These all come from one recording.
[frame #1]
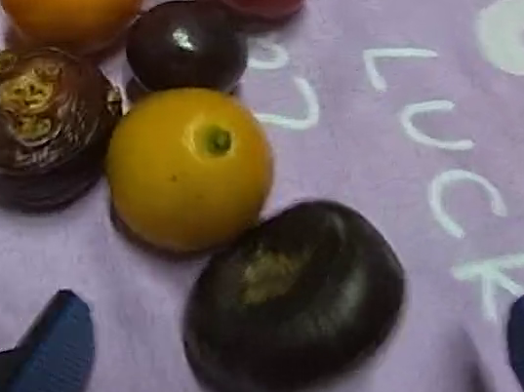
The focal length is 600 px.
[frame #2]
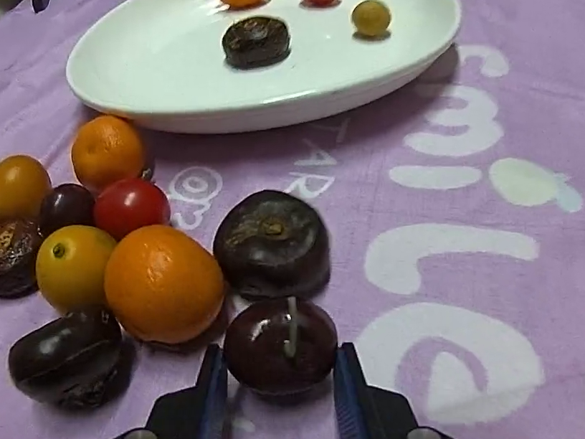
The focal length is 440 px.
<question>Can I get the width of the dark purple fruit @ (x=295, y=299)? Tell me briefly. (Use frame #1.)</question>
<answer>45 millimeters wide.</answer>
